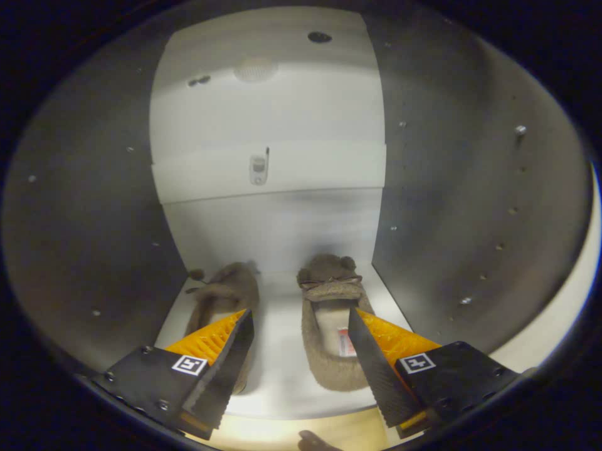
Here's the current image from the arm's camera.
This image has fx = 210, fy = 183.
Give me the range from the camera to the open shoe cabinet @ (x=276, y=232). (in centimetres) roughly 31.3 cm
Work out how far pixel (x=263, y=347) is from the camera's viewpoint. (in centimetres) roughly 19.9 cm
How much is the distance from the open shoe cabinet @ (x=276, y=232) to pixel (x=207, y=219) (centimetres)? roughly 11.1 cm
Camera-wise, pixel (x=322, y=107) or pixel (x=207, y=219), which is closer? pixel (x=322, y=107)
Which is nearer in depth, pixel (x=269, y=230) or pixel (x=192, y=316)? pixel (x=192, y=316)
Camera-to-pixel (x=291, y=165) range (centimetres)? roughly 26.7 cm
